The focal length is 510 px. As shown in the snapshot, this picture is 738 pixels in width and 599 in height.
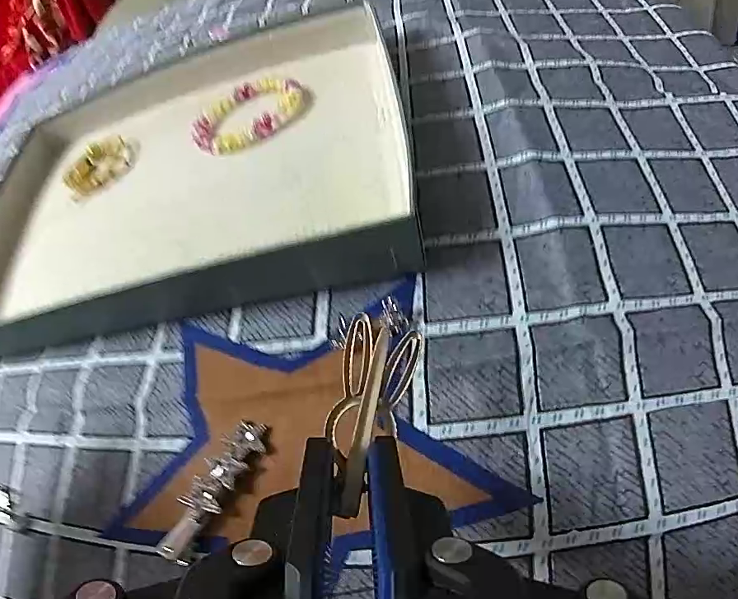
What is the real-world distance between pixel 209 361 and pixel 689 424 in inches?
7.48

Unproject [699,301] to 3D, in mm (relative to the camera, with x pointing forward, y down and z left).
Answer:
(171, -1, -132)

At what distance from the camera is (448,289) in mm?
201

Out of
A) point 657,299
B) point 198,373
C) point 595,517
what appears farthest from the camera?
point 198,373

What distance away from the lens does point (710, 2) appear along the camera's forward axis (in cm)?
94.5

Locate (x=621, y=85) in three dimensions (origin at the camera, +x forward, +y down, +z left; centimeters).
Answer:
(25.2, -12.7, -14.8)

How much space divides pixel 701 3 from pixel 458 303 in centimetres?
138.8

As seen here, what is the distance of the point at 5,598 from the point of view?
161 millimetres

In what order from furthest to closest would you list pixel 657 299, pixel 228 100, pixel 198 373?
pixel 228 100 → pixel 198 373 → pixel 657 299

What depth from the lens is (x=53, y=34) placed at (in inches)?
32.29

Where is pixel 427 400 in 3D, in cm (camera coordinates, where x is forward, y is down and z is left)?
(17.7, 3.6, -2.1)

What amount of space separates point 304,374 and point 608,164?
0.564 feet

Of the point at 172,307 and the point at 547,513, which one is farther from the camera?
the point at 172,307

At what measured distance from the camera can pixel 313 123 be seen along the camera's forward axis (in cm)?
27.8

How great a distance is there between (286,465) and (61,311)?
130 mm

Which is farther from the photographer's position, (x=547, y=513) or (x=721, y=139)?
(x=721, y=139)

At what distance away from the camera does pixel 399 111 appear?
0.224 metres

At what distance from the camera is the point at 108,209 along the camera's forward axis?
0.283 meters

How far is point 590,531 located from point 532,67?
0.251 metres

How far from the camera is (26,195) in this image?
12.63 inches

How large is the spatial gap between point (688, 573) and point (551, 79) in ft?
0.841

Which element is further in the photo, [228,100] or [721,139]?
[228,100]

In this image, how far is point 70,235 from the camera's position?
0.281 m
